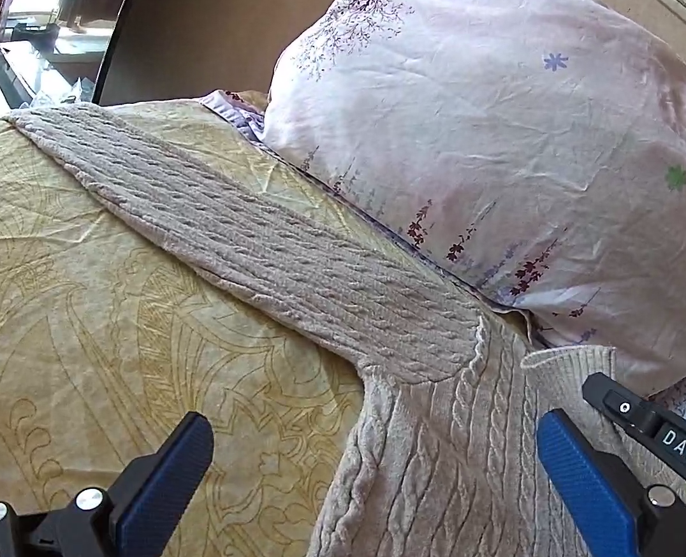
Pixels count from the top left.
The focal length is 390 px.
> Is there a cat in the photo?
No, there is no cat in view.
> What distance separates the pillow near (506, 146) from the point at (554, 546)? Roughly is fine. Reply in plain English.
Measured point to point, the pillow near (506, 146) and the point at (554, 546) are 27 cm apart.
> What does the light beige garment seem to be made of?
Knitted yarn
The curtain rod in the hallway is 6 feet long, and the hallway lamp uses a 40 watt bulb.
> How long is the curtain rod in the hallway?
6 feet
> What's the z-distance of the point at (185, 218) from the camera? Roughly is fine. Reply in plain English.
The range from the camera to the point at (185, 218) is 22 cm.
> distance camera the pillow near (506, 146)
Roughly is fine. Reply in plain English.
In this image, the depth of the pillow near (506, 146) is roughly 26 cm.
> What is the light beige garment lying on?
It is lying on a yellow patterned cover, apparently on a bed.
